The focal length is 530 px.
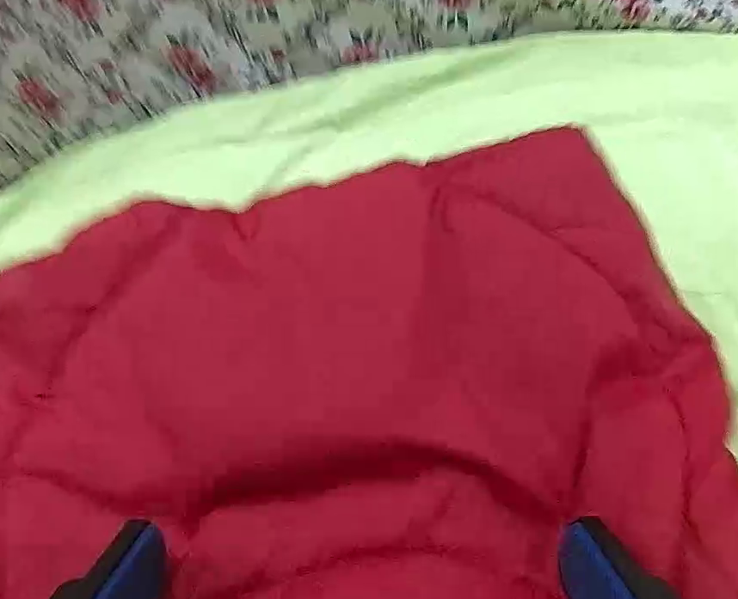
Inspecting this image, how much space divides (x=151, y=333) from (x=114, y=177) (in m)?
0.300

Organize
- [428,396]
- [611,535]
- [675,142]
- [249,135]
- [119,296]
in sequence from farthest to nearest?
[249,135]
[675,142]
[119,296]
[428,396]
[611,535]

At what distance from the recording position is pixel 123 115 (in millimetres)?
415

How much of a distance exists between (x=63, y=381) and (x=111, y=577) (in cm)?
8.1

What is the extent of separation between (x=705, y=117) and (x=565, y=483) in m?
0.297

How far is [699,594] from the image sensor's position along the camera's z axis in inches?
3.33

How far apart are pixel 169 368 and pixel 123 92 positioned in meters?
0.371

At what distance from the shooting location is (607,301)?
0.128 metres

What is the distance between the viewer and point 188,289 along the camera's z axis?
5.82 inches

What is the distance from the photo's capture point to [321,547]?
0.104 meters

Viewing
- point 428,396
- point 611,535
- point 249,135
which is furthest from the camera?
point 249,135

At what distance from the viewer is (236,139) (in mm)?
378

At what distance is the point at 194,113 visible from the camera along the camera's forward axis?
1.318 feet

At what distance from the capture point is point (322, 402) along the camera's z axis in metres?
0.119

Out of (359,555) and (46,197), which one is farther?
(46,197)

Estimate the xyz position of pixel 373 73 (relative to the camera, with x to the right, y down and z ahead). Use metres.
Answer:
(0.004, -0.177, 0.387)

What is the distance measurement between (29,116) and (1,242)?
12.4cm

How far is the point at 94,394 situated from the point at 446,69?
0.342 m

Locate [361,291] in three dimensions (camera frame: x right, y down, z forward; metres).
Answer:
(-0.002, -0.002, 0.138)

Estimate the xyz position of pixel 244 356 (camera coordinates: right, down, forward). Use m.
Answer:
(-0.031, 0.014, 0.131)

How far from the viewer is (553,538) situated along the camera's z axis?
103 mm

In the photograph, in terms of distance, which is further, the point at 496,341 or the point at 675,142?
the point at 675,142

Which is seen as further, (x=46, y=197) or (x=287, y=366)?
(x=46, y=197)
